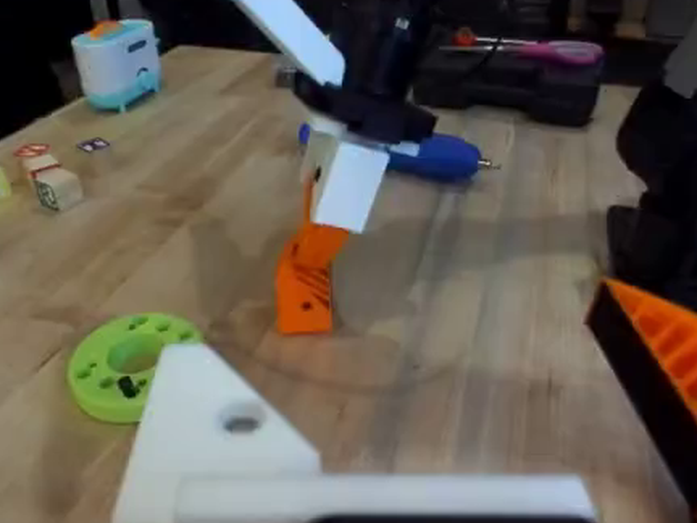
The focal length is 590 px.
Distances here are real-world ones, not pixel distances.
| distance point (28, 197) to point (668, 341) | 24.1 inches |
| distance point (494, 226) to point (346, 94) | 11.0 inches |
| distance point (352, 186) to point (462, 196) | 11.0 inches |
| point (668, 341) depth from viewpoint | 5.4 inches |
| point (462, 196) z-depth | 23.9 inches |
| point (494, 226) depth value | 22.1 inches |
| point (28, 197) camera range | 23.3 inches |
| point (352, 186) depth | 13.8 inches |
